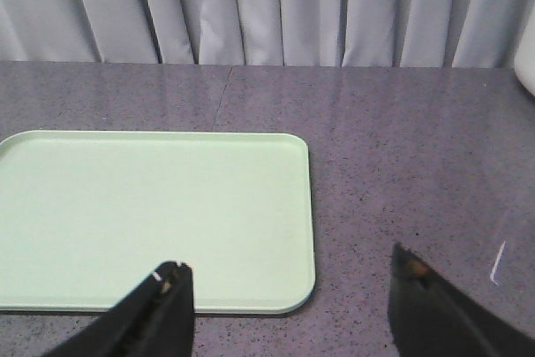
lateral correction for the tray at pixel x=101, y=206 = Left.
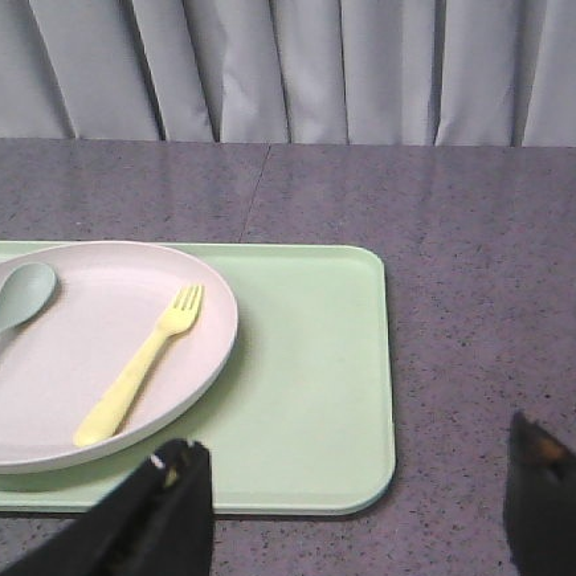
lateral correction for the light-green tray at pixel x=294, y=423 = Left.
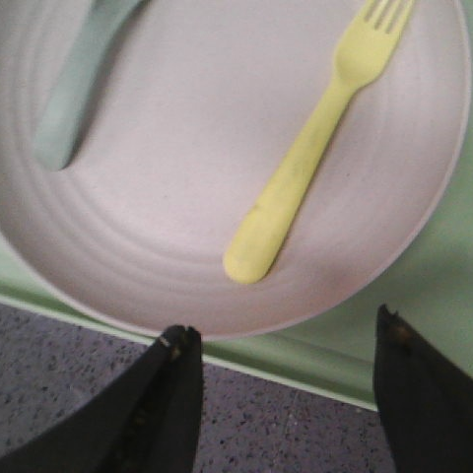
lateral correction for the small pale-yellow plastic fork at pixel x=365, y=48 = Right.
